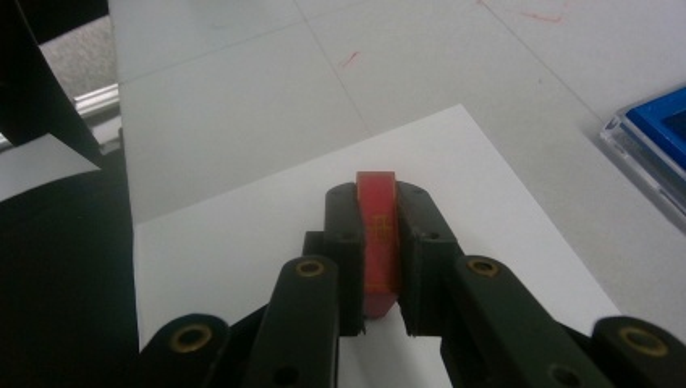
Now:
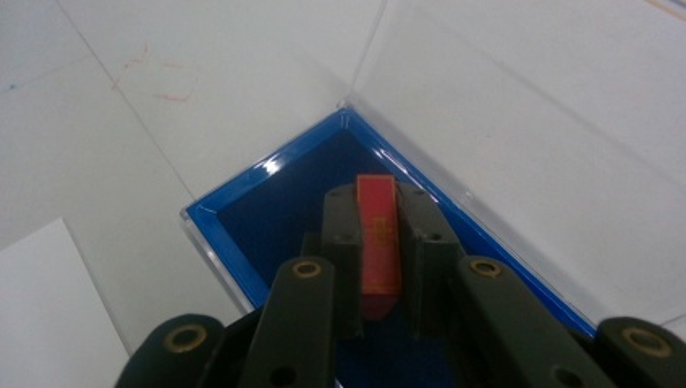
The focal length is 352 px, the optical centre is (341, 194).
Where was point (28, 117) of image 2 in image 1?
[405, 17]
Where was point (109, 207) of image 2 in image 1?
[503, 104]
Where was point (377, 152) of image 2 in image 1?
out of view
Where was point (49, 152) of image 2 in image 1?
[432, 49]
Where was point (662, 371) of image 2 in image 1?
on the gripper
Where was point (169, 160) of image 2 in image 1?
[554, 72]
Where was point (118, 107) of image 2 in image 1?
[489, 19]
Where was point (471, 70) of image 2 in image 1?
out of view
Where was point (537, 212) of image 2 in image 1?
out of view
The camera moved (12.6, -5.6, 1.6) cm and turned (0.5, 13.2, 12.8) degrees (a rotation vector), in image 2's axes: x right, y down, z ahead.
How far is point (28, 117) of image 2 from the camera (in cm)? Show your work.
Match in image 1: (405, 17)
Lens distortion: small
Without the rotation = (405, 17) rotated by (-0.5, -13.2, -12.8) degrees = (284, 21)
Parallax in x = 284 - 28 = 256 px
Pixels from centre = 284 - 341 = -57 px
Depth = (focal length * move right - pixels from centre * move ahead) / parallax = (352 * 12.6 - (-57) * 1.6) / 256 = (4435.2 - (-91.2)) / 256 = 4526.4 / 256 = 17.7 cm
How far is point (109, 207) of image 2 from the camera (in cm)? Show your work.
Match in image 1: (503, 104)
Lens distortion: small
Without the rotation = (503, 104) rotated by (-0.5, -13.2, -12.8) degrees = (392, 90)
Parallax in x = 392 - 109 = 283 px
Pixels from centre = 392 - 341 = 51 px
Depth = (focal length * move right - pixels from centre * move ahead) / parallax = (352 * 12.6 - 51 * 1.6) / 283 = (4435.2 - 81.6) / 283 = 4353.6 / 283 = 15.4 cm
